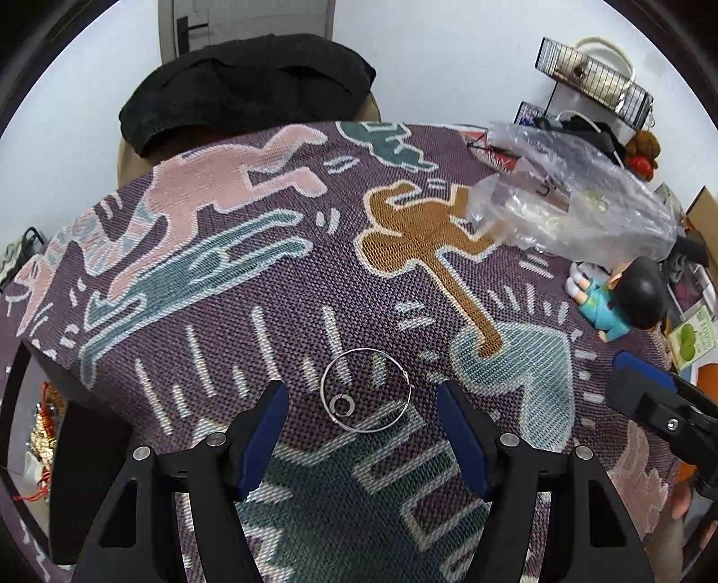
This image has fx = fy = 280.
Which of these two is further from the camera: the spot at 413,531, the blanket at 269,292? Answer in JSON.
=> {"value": "blanket at 269,292"}
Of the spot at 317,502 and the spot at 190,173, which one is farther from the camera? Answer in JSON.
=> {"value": "spot at 190,173"}
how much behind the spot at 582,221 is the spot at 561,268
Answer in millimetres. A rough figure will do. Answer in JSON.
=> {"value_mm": 50}
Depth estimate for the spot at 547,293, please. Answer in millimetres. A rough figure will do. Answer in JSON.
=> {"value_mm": 208}
